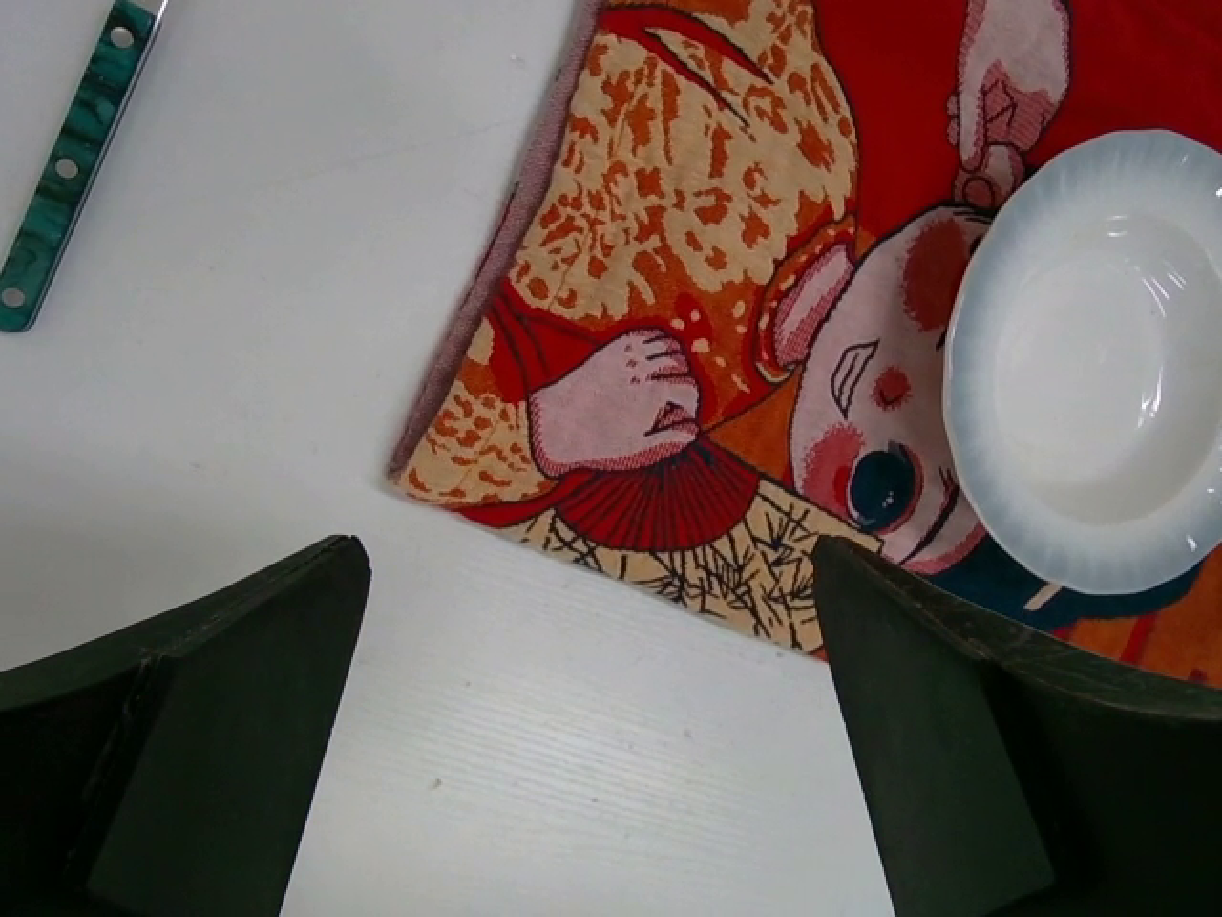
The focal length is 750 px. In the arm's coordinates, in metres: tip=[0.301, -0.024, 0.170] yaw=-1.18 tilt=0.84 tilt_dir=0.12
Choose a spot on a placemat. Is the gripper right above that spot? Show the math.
Placemat: at (684, 383)
Where the gripper would land: (493, 480)
Offset right in the picture ≈ 0.080 m
Offset up in the picture ≈ 0.037 m
Picture right, in the arm's axes = (cos(yaw), sin(yaw)) = (cos(-1.18), sin(-1.18)) = (0.381, -0.925)
Picture up, in the arm's axes = (-sin(yaw), cos(yaw)) = (0.925, 0.381)
Move = offset right × picture right + offset up × picture up = 0.080 × (0.381, -0.925) + 0.037 × (0.925, 0.381) = (0.065, -0.060) m
New position = tip + move = (0.301, -0.024) + (0.065, -0.060) = (0.366, -0.084) m
Distance to move = √(0.065² + (-0.060)²) = 0.088 m
Lined up (within 0.02 m)? 0.088 ≥ 0.02, so no
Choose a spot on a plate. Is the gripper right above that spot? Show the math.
Plate: at (1083, 339)
Where the gripper would land: (493, 480)
Offset right in the picture ≈ 0.287 m
Offset up in the picture ≈ 0.058 m
Picture right, in the arm's axes = (cos(yaw), sin(yaw)) = (cos(-1.18), sin(-1.18)) = (0.381, -0.925)
Picture up, in the arm's axes = (-sin(yaw), cos(yaw)) = (0.925, 0.381)
Move = offset right × picture right + offset up × picture up = 0.287 × (0.381, -0.925) + 0.058 × (0.925, 0.381) = (0.163, -0.243) m
New position = tip + move = (0.301, -0.024) + (0.163, -0.243) = (0.464, -0.267) m
Distance to move = √(0.163² + (-0.243)²) = 0.293 m
Lined up (within 0.02 m)? 0.293 ≥ 0.02, so no
